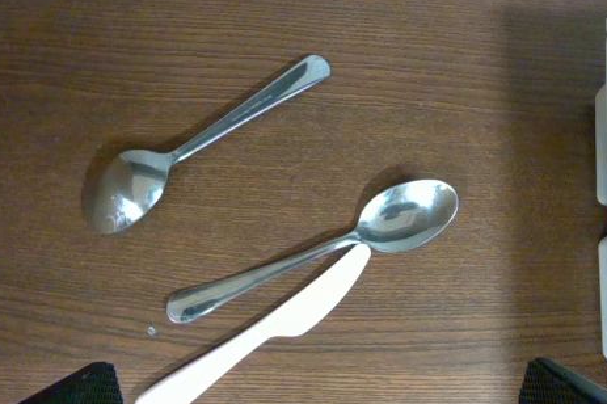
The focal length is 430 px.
Query: Tell me the sideways offset of the pale plastic knife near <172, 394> relative to the end effector. Use cm. Digits only. Count right as positive.
Result: -9.4
Query: how much further does the gripper need to advance to be level with the spoon near <411, 210>
Use cm. Digits only.
Result: 18.6
Query: Still short of the pale plastic knife after the jaws advance 5 centimetres straight ahead? Write 1 for yes and 0 for no.
Result: 1
Query: Please report the up or down distance, in the wrist camera image, between the gripper's pointing line and the pale plastic knife. Use cm. Digits only. Use signs: + is down.
Result: 13.3
Query: Would the gripper have to move left or right to meet the spoon near <411, 210>?
Result: right
